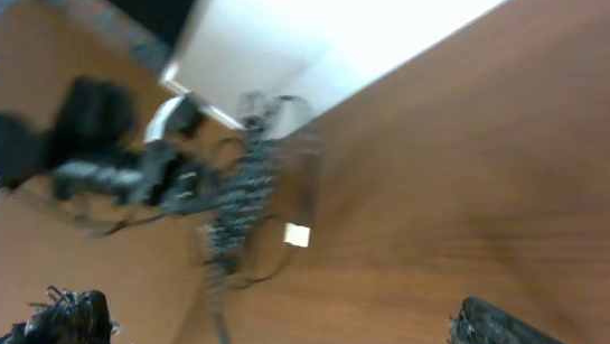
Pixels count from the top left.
Prompt: depth from camera for point (x=329, y=305)
No need to be exact.
Response: 477 mm

Prompt: how far is it point (x=99, y=169) to point (x=448, y=174)
No need to be exact.
Response: 387 mm

Prompt: depth check: point (x=495, y=273) beyond point (x=251, y=270)? Reply YES or NO.
Response: NO

Prompt: Compute the depth of point (x=228, y=296) in camera coordinates. No need to be exact.
Response: 761 mm

Prompt: How far from the camera would you say point (x=448, y=174) is? No need to be exact.
Response: 432 mm

Prompt: What distance separates point (x=206, y=1) from the camera? No need to be exact.
Response: 752 mm

Prompt: Could you estimate how far point (x=99, y=169) is from the camera? No need to be exact.
Response: 368 mm

Prompt: distance from point (x=495, y=273) to point (x=329, y=305)? No need to be exact.
Response: 223 mm

